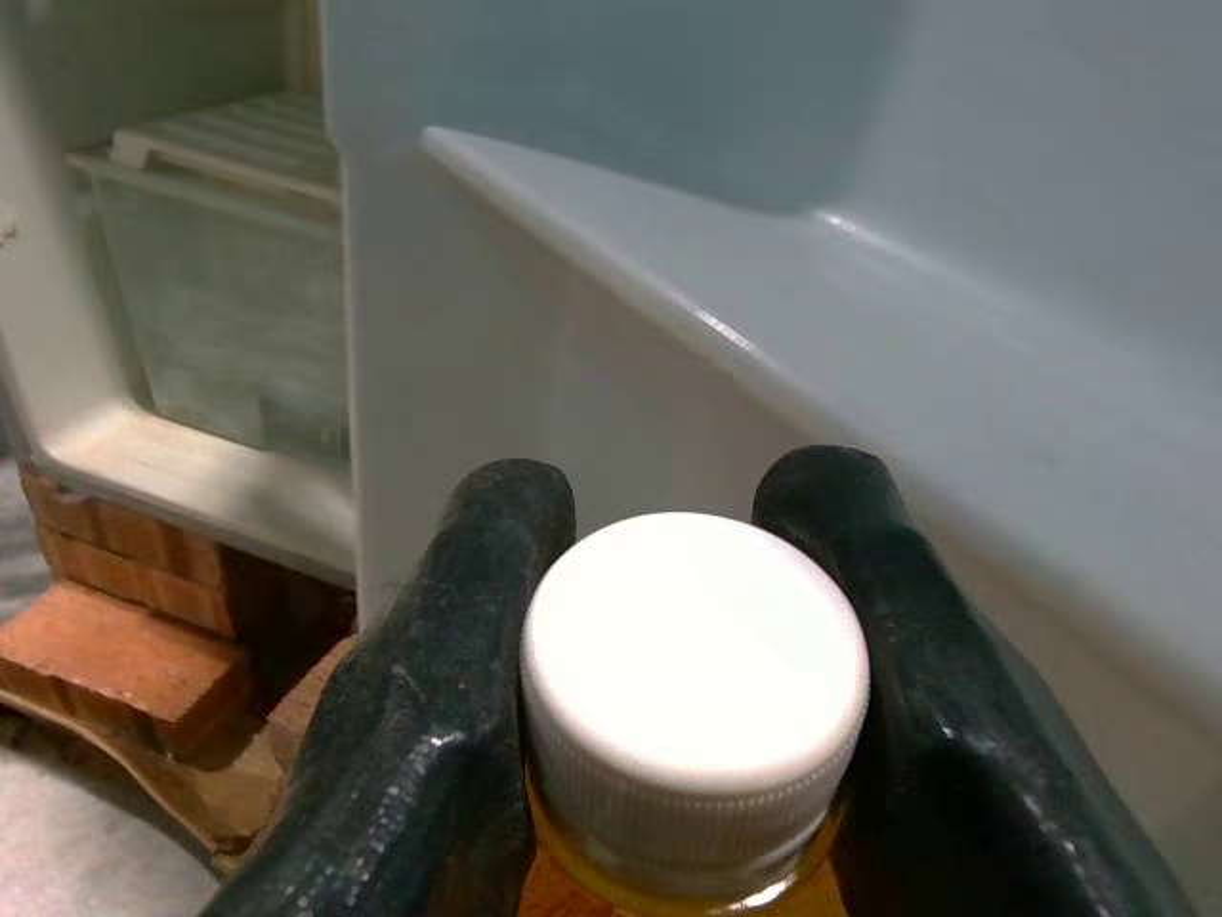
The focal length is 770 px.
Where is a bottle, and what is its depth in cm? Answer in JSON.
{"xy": [690, 717], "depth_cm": 5.7}
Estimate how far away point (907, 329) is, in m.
0.156
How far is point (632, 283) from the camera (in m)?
0.164
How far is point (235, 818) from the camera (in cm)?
65.6
